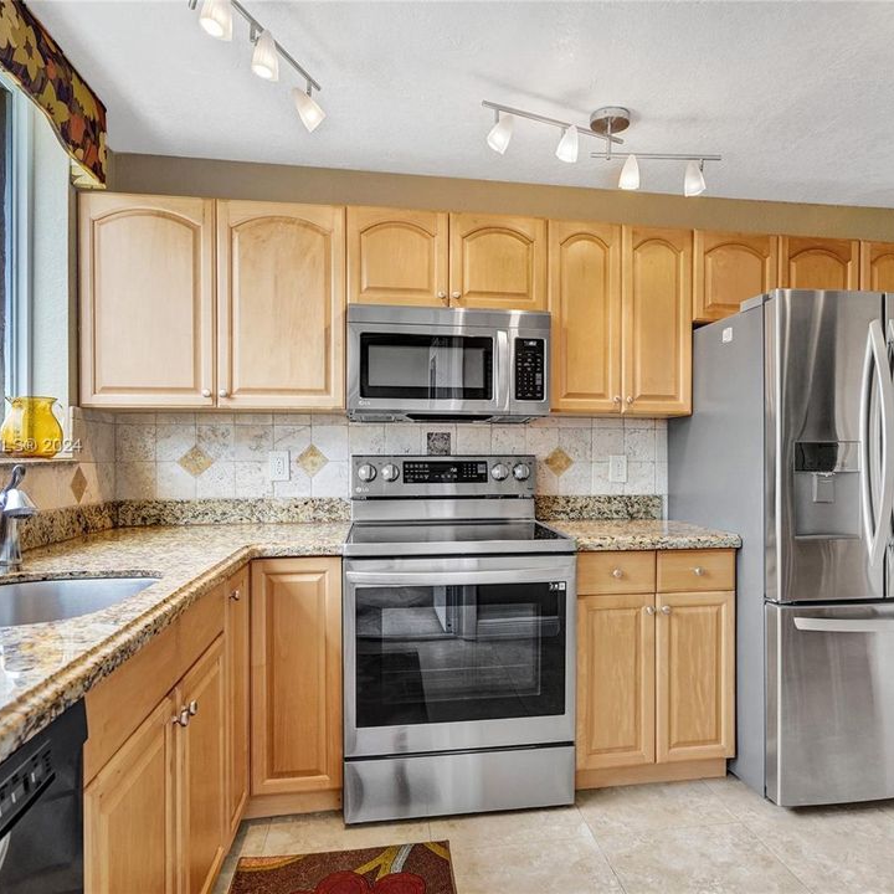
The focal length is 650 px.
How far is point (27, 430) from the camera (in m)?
1.972
